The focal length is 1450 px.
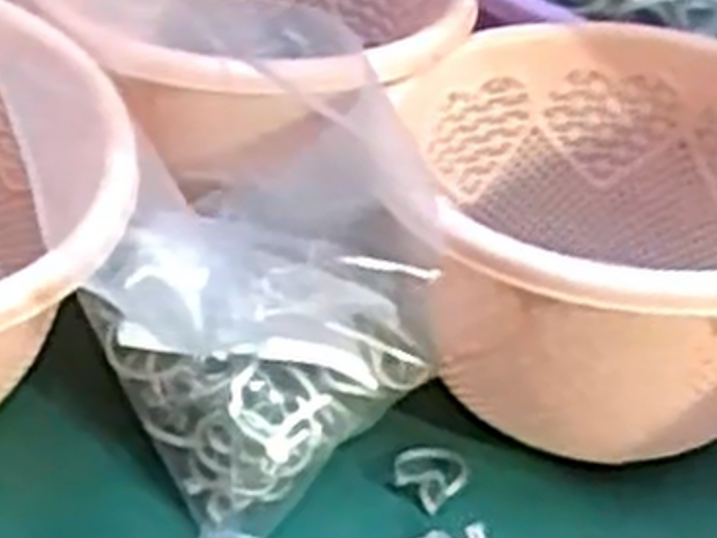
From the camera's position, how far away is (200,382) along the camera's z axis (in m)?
0.402

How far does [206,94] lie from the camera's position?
429 mm

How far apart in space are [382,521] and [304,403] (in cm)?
4.1

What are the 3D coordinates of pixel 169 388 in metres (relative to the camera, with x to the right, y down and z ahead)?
(-0.053, 0.034, 0.405)

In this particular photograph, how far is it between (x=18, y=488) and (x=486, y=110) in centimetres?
19.6

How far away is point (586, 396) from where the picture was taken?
40.7cm

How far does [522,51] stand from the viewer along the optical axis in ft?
1.565

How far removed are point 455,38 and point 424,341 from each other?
10.3cm

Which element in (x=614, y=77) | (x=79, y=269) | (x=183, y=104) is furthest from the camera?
(x=614, y=77)

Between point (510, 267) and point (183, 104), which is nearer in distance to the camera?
point (510, 267)

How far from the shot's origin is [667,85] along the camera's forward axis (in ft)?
1.583

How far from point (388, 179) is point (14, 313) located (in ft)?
0.331

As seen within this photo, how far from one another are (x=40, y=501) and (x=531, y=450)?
0.145m

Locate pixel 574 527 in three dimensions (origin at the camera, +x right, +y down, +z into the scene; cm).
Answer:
(6.1, 7.4, 41.6)

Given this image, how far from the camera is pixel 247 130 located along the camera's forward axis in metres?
0.443

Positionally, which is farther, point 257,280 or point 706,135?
point 706,135

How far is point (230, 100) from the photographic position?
431 mm

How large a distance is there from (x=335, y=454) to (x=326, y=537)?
0.032 meters

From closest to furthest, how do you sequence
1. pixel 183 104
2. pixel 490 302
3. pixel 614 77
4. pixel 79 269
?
pixel 79 269 → pixel 490 302 → pixel 183 104 → pixel 614 77

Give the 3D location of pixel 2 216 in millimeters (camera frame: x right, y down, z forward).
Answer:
(-114, -17, 457)

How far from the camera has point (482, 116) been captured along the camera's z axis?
483 millimetres

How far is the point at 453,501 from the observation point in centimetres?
42.0

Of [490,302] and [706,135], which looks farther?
[706,135]
